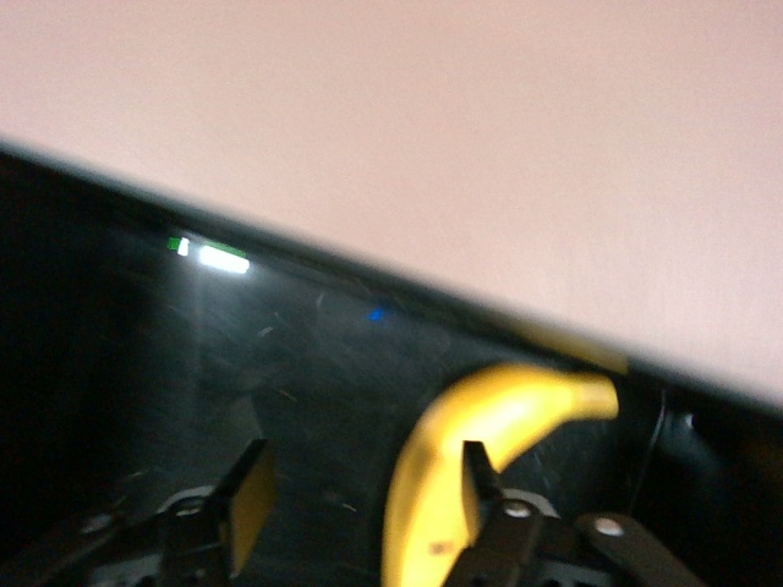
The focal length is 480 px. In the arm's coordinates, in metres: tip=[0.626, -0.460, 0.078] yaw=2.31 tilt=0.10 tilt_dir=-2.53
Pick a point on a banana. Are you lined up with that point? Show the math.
Banana: pixel (514, 416)
Going straight down, the gripper lands at: (373, 422)
Gap right in the picture ≈ 0.065 m
Gap up in the picture ≈ 0.009 m
Picture right, in the arm's axes = (cos(yaw), sin(yaw)) = (cos(2.31), sin(2.31)) = (-0.674, 0.739)
Picture up, in the arm's axes = (-sin(yaw), cos(yaw)) = (-0.739, -0.674)
Move = gap right × picture right + gap up × picture up = 0.065 × (-0.674, 0.739) + 0.009 × (-0.739, -0.674) = (-0.050, 0.042) m
New position = tip + move = (0.626, -0.460) + (-0.050, 0.042) = (0.576, -0.418) m
Length of the move = √((-0.050)² + 0.042²) = 0.065 m
Lined up (within 0.02 m)? 0.065 ≥ 0.02, so no
